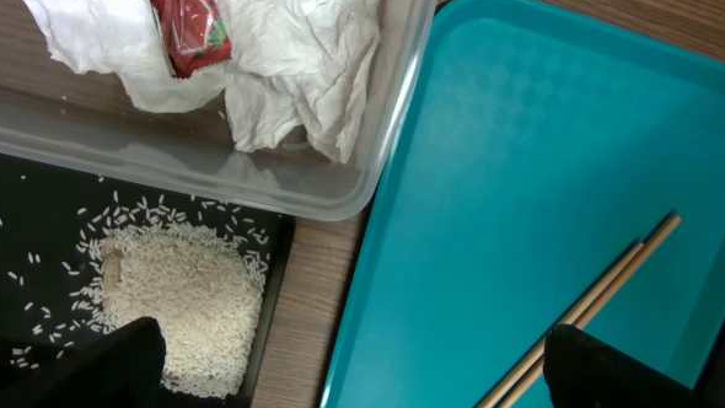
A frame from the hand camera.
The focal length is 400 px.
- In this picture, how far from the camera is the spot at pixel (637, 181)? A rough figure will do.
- 30 cm
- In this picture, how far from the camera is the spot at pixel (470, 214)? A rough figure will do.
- 29 cm
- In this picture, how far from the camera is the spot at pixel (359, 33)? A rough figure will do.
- 22 cm
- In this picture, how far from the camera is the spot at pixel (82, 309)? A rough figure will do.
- 27 cm
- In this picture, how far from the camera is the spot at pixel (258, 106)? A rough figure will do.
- 25 cm
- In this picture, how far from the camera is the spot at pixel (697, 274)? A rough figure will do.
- 33 cm
